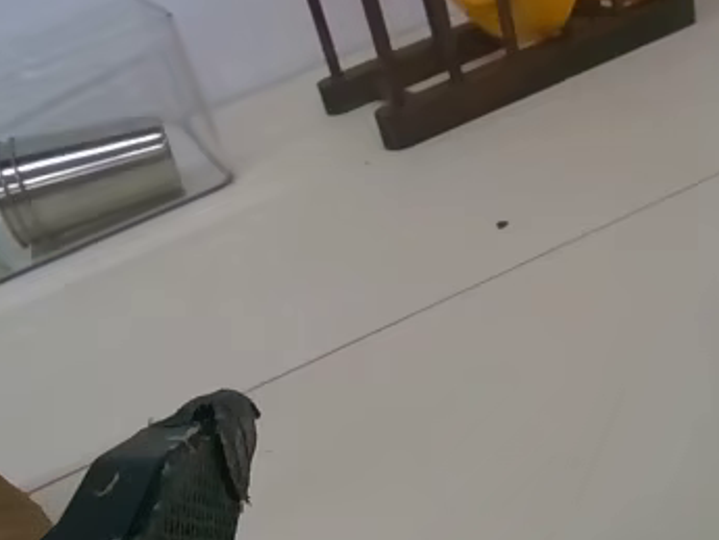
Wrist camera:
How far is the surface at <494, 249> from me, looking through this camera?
31.8cm
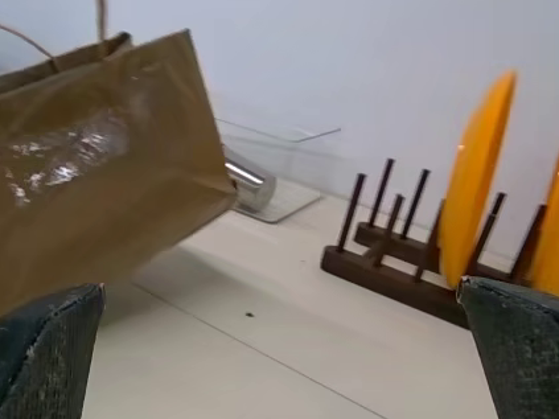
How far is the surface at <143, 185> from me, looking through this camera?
33.6cm
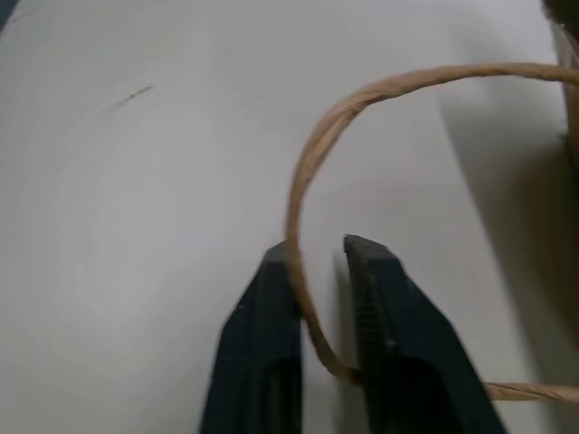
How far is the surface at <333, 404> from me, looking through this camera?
7.9cm
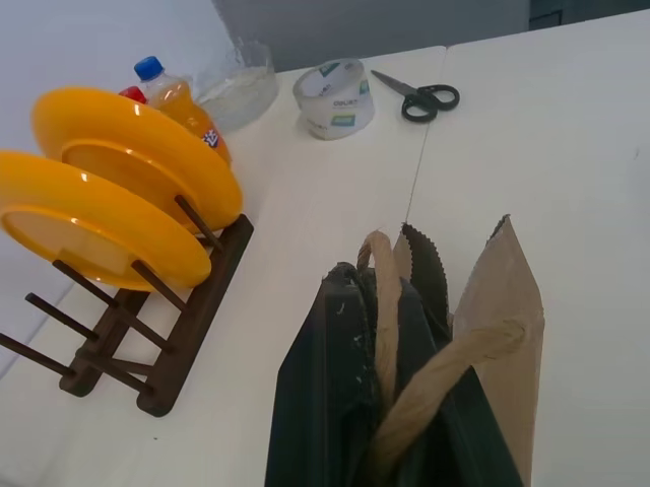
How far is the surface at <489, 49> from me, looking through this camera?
50.6cm
